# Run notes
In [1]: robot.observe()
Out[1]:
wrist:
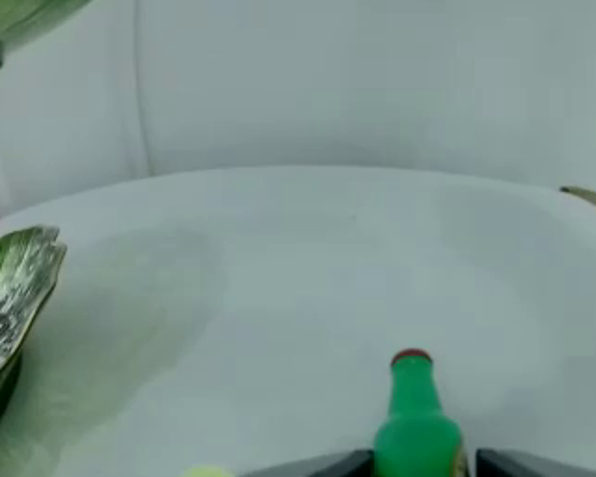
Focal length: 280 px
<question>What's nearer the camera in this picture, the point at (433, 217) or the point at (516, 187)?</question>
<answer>The point at (433, 217)</answer>
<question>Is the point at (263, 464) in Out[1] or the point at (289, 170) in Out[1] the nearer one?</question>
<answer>The point at (263, 464) in Out[1]</answer>
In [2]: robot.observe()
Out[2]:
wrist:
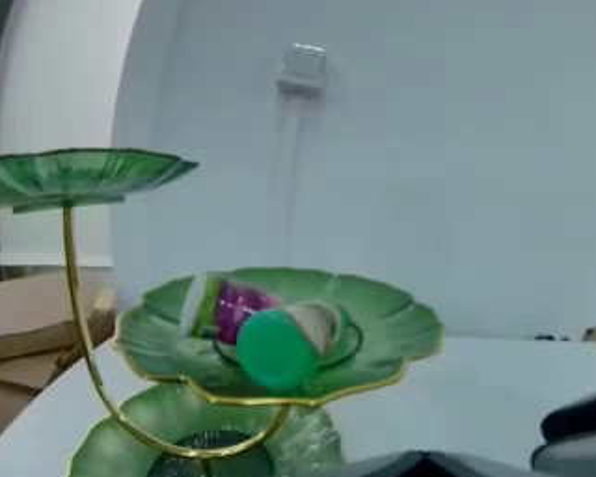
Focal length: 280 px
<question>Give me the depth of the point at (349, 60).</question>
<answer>22.2 inches</answer>
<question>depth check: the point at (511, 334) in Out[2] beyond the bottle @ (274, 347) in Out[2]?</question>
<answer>Yes</answer>
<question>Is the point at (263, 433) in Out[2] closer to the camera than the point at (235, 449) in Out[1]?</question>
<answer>No</answer>
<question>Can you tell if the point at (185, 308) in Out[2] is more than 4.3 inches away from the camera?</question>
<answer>Yes</answer>
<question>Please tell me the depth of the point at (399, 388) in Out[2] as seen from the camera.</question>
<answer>13.7 inches</answer>
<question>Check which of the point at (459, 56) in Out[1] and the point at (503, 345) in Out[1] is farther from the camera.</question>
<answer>The point at (459, 56) in Out[1]</answer>
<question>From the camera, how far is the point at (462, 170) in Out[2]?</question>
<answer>22.6 inches</answer>
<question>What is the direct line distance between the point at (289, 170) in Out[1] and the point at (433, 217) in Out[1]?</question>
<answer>8.3 inches</answer>
